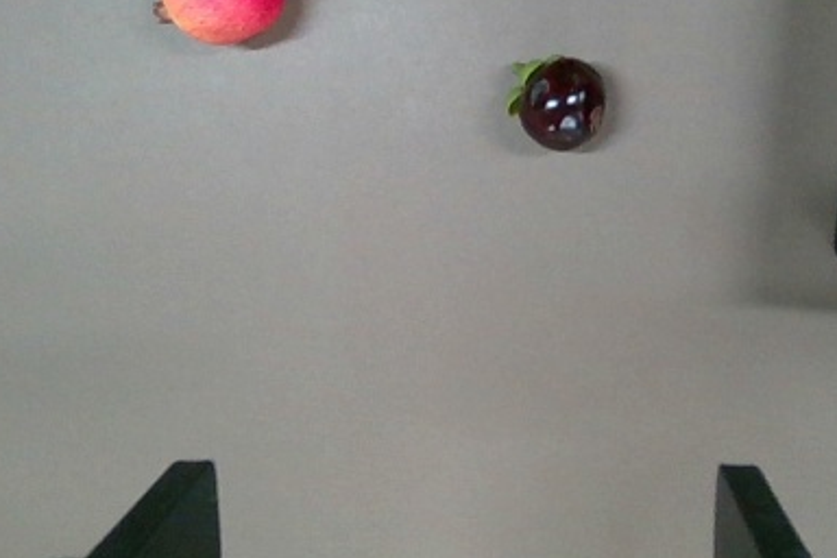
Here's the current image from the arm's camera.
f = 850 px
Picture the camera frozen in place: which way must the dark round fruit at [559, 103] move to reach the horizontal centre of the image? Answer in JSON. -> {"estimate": "left"}
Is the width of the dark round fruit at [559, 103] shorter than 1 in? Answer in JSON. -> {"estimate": false}
